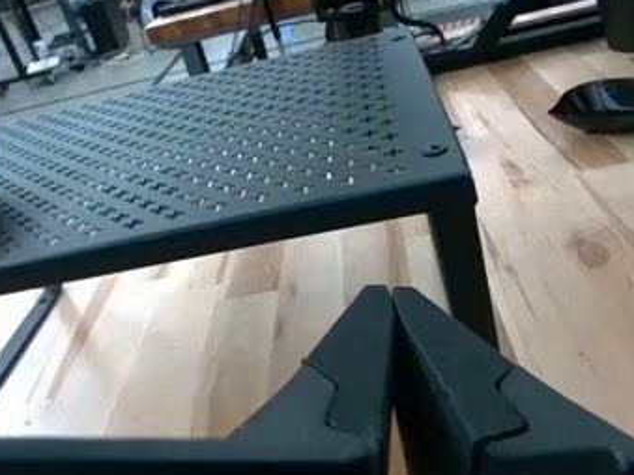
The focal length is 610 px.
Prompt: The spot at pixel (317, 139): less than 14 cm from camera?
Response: no

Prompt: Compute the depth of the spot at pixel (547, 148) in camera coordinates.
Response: 49.0 cm

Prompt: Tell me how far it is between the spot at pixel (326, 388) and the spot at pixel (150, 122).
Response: 28.9 cm

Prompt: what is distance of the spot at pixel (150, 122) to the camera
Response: 33.1 cm

